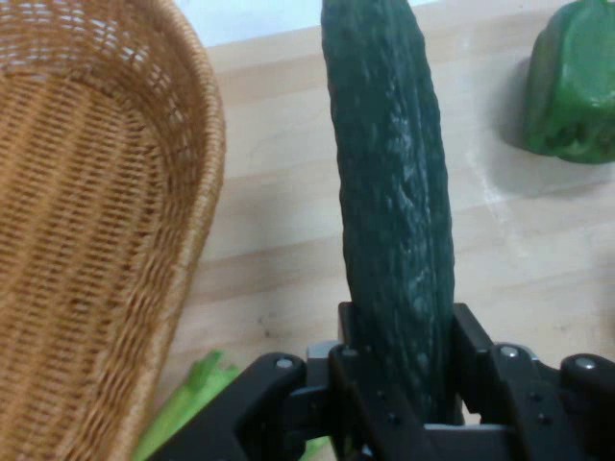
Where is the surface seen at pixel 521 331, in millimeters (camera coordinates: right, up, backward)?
(116, -55, -318)

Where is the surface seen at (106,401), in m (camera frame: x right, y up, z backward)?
(-0.106, -0.090, -0.307)

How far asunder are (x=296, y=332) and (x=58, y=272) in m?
0.137

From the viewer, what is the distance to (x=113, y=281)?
32.4 cm

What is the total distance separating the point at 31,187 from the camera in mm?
341

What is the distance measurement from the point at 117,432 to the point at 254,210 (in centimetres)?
14.5

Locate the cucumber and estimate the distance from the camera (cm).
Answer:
[393,211], 15.3 cm

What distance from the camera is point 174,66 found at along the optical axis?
1.065ft

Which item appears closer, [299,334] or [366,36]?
[366,36]

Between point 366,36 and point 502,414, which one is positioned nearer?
point 502,414

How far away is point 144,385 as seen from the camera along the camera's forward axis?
0.243 m

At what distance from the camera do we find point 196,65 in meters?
0.285

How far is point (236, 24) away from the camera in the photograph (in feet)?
1.225

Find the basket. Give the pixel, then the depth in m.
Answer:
(97, 221), 0.335 m

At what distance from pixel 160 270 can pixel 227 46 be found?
150 mm

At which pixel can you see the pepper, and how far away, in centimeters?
(572, 86), 28.9 centimeters

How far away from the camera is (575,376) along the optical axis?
5.27 inches

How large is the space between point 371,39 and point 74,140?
24.6cm

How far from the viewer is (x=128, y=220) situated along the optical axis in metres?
0.335

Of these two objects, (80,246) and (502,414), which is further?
(80,246)
